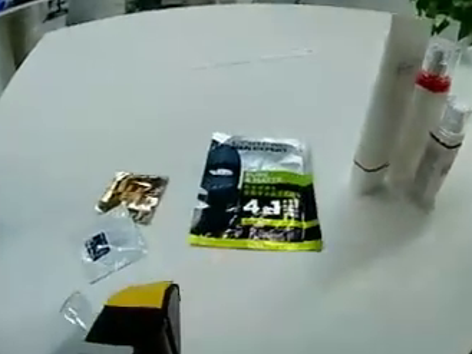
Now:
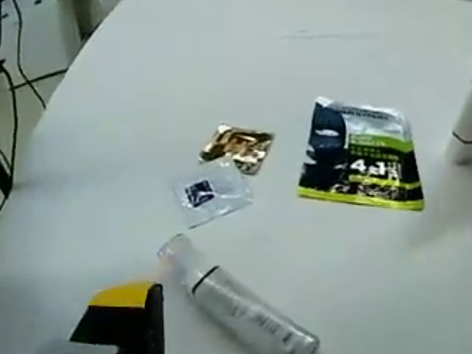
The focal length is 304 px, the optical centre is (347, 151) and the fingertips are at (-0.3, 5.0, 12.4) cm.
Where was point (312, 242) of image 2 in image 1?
[204, 293]
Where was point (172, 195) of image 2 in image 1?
[74, 249]
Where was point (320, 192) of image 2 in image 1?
[211, 239]
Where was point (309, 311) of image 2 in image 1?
out of view
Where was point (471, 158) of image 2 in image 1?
[380, 185]
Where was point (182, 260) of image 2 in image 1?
[82, 319]
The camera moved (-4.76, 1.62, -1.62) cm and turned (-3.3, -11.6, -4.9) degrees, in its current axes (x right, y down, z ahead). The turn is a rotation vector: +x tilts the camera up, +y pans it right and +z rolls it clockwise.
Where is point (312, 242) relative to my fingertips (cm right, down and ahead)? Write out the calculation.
Match in image 1: (204, 293)
Lens distortion: too large to triangulate
Depth ≈ 23.6 cm
Right of the camera ≈ -2.8 cm
Down from the camera ≈ 7.4 cm
From the fingertips = (right, down, depth) - fingertips = (-2.8, 7.4, 23.6) - (-0.3, 5.0, 12.4) = (-2.5, 2.4, 11.2) cm
Between the fingers? no
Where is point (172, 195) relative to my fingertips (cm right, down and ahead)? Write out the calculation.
Match in image 1: (74, 249)
Lens distortion: too large to triangulate
Depth ≈ 24.2 cm
Right of the camera ≈ -15.9 cm
Down from the camera ≈ 4.0 cm
From the fingertips = (right, down, depth) - fingertips = (-15.9, 4.0, 24.2) - (-0.3, 5.0, 12.4) = (-15.6, -1.0, 11.8) cm
Between the fingers? no
